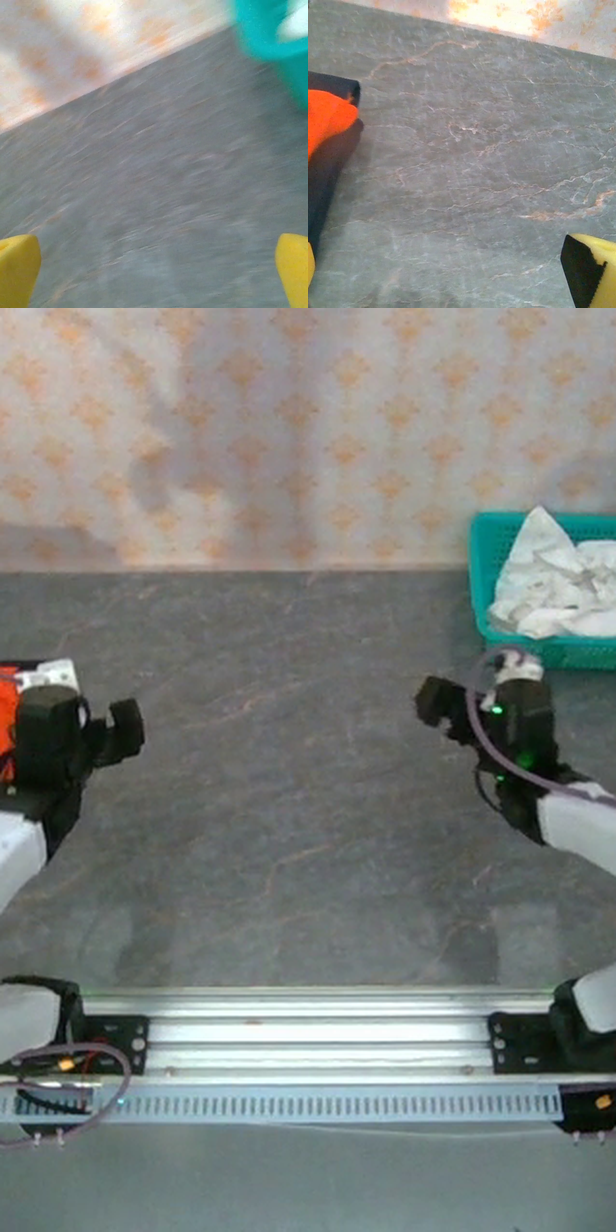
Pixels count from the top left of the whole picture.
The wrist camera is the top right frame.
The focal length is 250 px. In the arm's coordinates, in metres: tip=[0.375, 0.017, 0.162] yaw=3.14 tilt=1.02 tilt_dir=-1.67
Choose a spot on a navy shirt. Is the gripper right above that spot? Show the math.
Navy shirt: pixel (321, 192)
Going straight down, the gripper lands at: (413, 284)
Offset right in the picture ≈ -0.081 m
Offset up in the picture ≈ 0.063 m
Picture right, in the arm's axes = (cos(yaw), sin(yaw)) = (cos(3.14), sin(3.14)) = (-1.000, 0.002)
Picture up, in the arm's axes = (-sin(yaw), cos(yaw)) = (-0.002, -1.000)
Move = offset right × picture right + offset up × picture up = -0.081 × (-1.000, 0.002) + 0.063 × (-0.002, -1.000) = (0.081, -0.063) m
Goal = tip + move = (0.375, 0.017) + (0.081, -0.063) = (0.456, -0.046) m
Distance to move = √(0.081² + (-0.063)²) = 0.103 m
Lined up (within 0.02 m)? 0.103 ≥ 0.02, so no
